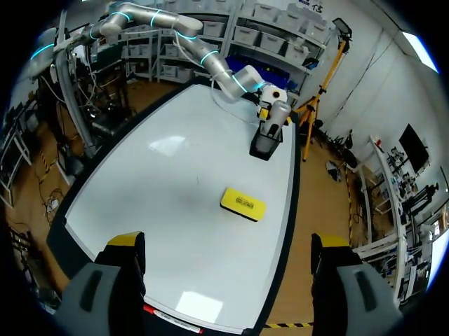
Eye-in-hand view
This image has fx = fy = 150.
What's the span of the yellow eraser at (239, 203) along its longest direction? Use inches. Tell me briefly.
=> Approximately 4.4 in.
